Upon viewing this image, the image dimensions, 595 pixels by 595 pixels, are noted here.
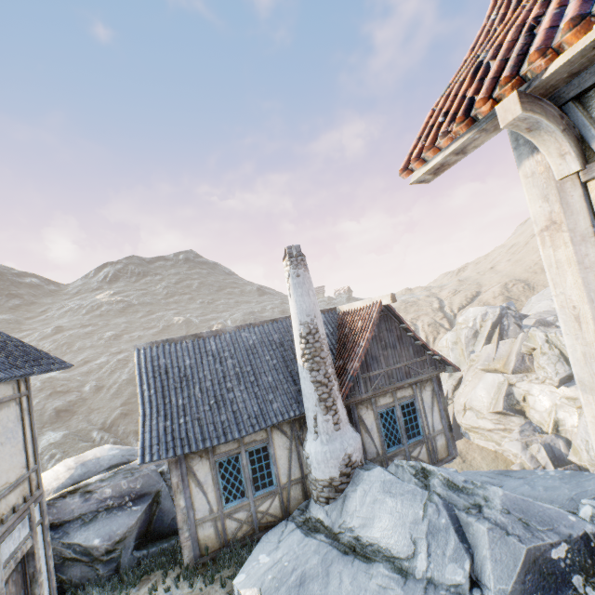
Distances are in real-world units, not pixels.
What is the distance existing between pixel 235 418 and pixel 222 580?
3.56m

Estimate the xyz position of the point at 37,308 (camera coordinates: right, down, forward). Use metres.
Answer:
(-65.89, 2.71, 75.44)

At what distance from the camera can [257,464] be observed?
8.75m

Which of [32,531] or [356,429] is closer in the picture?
[32,531]

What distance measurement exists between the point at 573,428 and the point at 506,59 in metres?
31.0

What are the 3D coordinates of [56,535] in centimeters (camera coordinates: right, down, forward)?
(-653, 642, 805)

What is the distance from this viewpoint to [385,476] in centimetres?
747

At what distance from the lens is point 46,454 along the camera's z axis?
1027 inches

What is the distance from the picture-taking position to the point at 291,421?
30.4 ft

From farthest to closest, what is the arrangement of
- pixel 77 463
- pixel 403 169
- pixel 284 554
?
pixel 77 463
pixel 284 554
pixel 403 169

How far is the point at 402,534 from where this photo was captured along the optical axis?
20.8ft

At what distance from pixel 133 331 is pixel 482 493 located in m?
67.0

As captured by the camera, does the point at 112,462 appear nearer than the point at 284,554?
No

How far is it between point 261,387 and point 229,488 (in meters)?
2.87

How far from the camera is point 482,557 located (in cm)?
546

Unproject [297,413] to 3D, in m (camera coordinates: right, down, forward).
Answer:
(-0.01, 3.50, 8.98)

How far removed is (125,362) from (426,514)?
4936cm

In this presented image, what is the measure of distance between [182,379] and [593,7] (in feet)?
33.4

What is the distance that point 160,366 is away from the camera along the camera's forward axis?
31.2ft

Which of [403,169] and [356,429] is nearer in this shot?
[403,169]

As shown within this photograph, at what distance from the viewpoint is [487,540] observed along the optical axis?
5516 millimetres

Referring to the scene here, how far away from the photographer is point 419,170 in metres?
2.96

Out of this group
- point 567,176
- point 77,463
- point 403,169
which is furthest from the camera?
point 77,463
